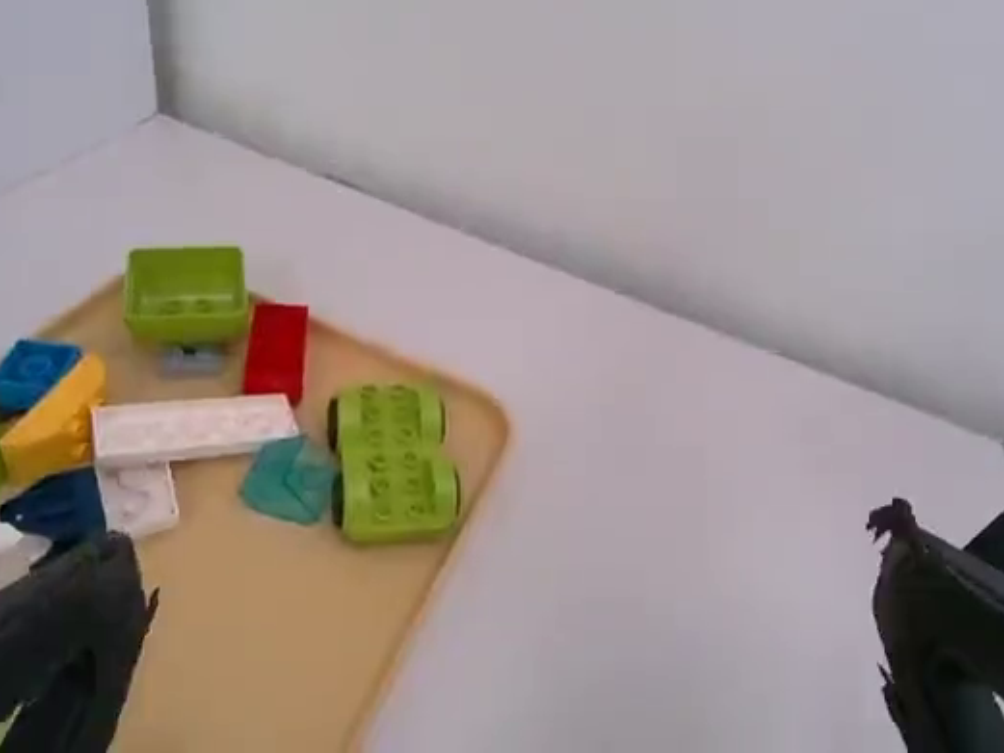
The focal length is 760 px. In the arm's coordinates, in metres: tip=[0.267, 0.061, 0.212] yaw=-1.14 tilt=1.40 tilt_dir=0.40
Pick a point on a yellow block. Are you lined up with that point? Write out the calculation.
Yellow block: at (49, 443)
Going straight down, the gripper lands: below the picture
Error right in the picture ≈ -0.179 m
Error up in the picture ≈ 0.189 m
Picture right, in the arm's axes = (cos(yaw), sin(yaw)) = (cos(-1.14), sin(-1.14)) = (0.418, -0.909)
Picture up, in the arm's axes = (-sin(yaw), cos(yaw)) = (0.909, 0.418)
Move = error right · picture right + error up · picture up = -0.179 · (0.418, -0.909) + 0.189 · (0.909, 0.418) = (0.097, 0.242) m
Target = tip + move = (0.267, 0.061) + (0.097, 0.242) = (0.364, 0.303) m
Length of the move = √(0.097² + 0.242²) = 0.261 m
Lined up (within 0.02 m)? 0.261 ≥ 0.02, so no
